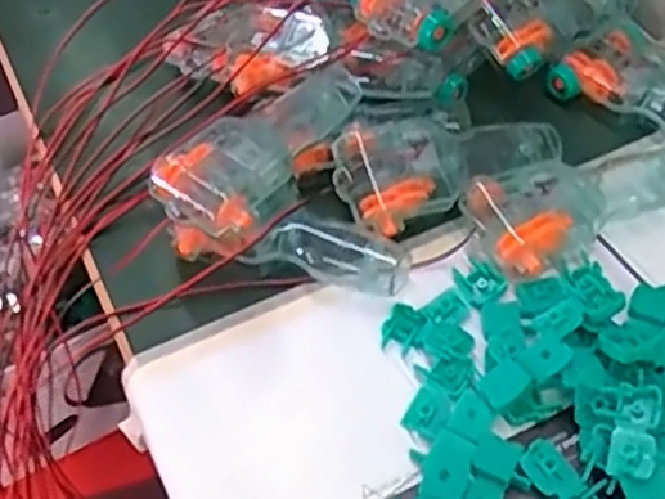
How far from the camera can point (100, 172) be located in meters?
0.51

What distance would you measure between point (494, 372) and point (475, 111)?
0.18 meters

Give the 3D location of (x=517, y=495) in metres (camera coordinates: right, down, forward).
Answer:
(0.077, 0.102, 0.372)

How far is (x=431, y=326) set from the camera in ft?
1.40

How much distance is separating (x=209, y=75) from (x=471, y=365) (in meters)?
0.24

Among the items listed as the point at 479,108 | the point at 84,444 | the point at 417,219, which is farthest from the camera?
the point at 84,444

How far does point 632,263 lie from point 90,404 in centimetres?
38.6

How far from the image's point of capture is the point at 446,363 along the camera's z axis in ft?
1.36

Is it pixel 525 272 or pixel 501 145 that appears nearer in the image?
pixel 525 272

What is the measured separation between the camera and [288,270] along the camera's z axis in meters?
0.45

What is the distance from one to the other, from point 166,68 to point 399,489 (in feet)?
0.97

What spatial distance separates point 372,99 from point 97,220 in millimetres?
166

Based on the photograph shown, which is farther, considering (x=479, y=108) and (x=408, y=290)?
(x=479, y=108)

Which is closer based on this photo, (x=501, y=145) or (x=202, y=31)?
(x=501, y=145)

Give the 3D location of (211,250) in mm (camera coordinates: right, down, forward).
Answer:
(-62, 0, 457)

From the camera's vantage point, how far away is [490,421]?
15.40 inches

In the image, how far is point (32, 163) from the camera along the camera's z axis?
53.5 centimetres

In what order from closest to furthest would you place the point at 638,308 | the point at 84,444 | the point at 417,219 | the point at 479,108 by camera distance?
the point at 638,308
the point at 417,219
the point at 479,108
the point at 84,444

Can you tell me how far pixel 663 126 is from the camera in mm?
497

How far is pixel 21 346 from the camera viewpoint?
0.55 meters

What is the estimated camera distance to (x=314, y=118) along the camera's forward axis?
471 millimetres

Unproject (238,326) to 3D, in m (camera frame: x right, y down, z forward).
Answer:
(-0.047, 0.038, 0.442)

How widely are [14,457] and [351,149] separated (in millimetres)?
350
